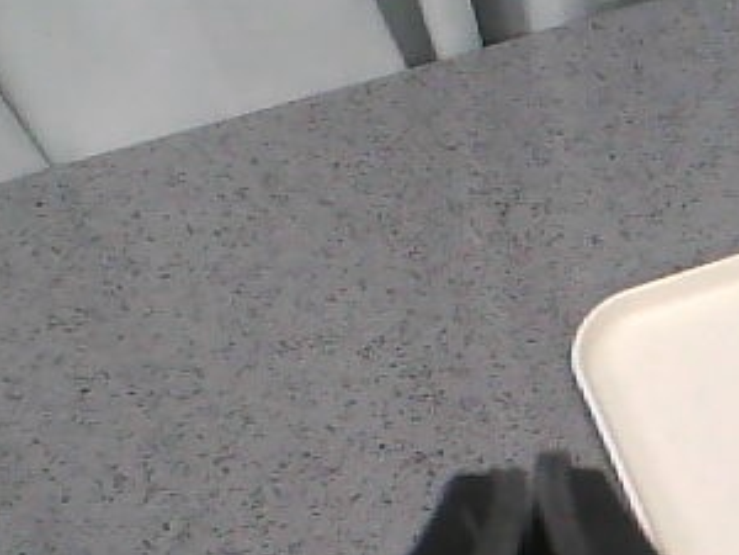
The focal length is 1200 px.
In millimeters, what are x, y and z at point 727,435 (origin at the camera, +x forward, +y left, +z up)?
(452, -137, -61)

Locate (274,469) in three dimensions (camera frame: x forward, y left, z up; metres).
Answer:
(0.493, 0.037, -0.077)

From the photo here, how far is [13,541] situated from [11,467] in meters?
0.04

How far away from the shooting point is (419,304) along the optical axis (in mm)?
535

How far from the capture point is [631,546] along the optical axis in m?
0.10

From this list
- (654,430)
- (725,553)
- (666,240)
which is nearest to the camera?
(725,553)

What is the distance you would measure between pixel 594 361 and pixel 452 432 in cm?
6.5

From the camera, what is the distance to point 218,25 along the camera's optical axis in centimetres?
61.7

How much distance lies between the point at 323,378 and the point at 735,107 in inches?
9.51

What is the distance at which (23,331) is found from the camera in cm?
57.7

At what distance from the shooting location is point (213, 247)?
0.59 metres

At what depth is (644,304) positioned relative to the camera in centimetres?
49.8

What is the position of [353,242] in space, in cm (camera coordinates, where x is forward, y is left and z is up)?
(57.0, 0.7, 1.6)

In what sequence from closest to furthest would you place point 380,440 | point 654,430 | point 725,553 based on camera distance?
point 725,553
point 654,430
point 380,440

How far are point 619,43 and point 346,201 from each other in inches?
6.78

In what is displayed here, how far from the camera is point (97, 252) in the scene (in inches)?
23.73

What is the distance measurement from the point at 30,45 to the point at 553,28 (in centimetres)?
26.6

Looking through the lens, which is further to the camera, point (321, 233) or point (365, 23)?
point (365, 23)

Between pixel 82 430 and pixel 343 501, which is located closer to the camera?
pixel 343 501

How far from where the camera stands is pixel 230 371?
53.4 cm

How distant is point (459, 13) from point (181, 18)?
0.472 ft

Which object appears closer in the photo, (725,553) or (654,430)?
(725,553)

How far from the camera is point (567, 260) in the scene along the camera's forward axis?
533mm
